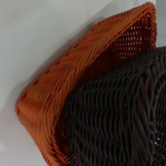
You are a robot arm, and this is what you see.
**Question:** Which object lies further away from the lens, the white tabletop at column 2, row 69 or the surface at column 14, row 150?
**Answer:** The surface at column 14, row 150

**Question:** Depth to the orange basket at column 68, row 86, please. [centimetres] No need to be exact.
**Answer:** 23 centimetres

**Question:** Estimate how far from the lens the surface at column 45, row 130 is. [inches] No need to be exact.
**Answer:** 8 inches

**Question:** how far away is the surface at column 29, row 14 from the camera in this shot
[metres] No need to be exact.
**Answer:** 0.26 metres

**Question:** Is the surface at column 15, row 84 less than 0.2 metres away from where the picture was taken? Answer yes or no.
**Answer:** No

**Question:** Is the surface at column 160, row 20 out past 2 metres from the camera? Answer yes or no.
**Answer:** No

